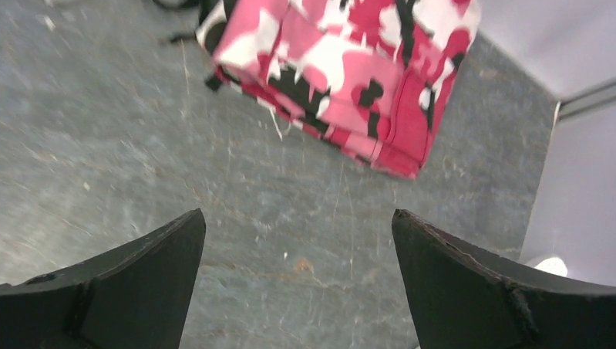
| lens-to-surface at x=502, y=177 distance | 0.460 meters |
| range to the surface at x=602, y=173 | 0.455 meters |
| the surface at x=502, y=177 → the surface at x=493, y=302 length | 0.449 meters |
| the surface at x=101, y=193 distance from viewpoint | 0.287 meters |
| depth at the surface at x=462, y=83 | 0.474 meters |
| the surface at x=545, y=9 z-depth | 0.472 meters |
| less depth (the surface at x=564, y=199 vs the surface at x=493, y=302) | the surface at x=493, y=302 |
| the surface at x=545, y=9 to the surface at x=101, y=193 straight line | 0.599 meters |
